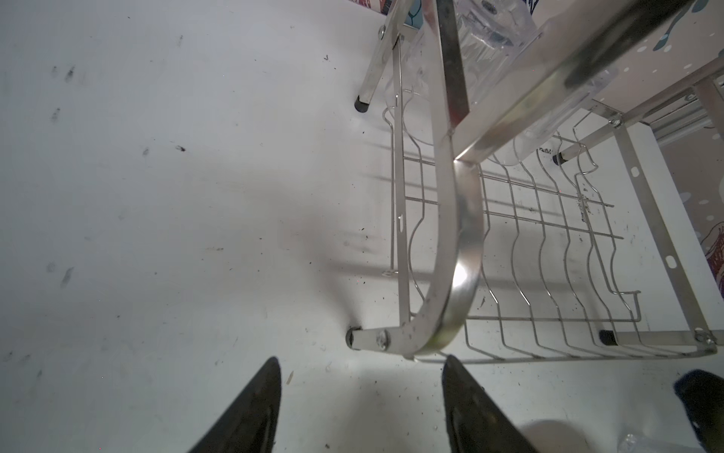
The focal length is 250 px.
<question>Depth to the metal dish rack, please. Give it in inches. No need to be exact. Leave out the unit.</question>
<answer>12</answer>
